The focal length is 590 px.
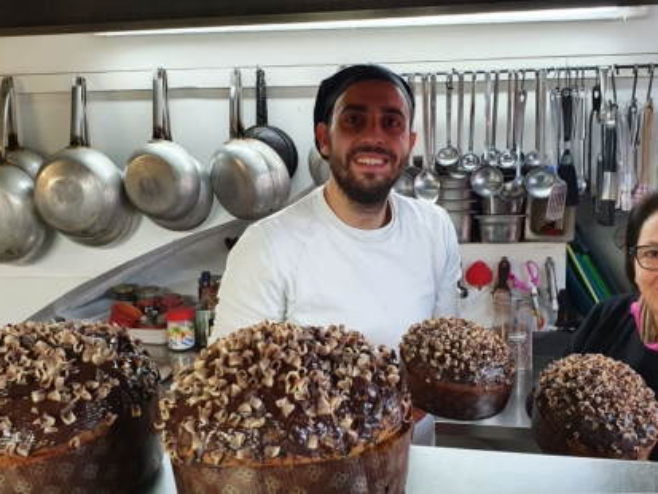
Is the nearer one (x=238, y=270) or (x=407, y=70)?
(x=238, y=270)

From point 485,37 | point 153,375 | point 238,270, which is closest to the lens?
point 153,375

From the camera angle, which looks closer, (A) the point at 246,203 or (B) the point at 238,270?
(B) the point at 238,270

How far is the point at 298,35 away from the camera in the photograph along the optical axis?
2255 millimetres

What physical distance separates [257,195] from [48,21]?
1622mm

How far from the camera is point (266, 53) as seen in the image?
2.29m

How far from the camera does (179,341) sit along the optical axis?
2579 mm

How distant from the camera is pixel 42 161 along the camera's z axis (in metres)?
2.39

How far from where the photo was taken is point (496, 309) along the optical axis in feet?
7.39

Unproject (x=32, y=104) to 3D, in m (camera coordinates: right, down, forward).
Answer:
(-1.19, -0.57, 2.43)

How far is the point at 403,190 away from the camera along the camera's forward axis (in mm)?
2305

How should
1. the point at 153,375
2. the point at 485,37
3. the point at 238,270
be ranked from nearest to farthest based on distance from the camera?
the point at 153,375
the point at 238,270
the point at 485,37

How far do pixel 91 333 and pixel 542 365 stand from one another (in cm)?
190

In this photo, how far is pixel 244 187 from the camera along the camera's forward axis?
7.22 ft

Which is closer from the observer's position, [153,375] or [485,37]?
[153,375]

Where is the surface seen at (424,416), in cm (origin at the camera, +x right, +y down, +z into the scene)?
(21, 37, 127)

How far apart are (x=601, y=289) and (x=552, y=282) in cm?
32

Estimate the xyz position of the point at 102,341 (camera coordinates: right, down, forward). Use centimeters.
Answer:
(-24, 10, 64)

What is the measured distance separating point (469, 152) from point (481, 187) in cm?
14

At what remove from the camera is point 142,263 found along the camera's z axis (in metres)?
2.87

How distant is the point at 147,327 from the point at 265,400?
2281mm

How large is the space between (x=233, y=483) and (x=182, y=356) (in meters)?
2.11

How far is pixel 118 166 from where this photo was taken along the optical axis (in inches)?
95.9
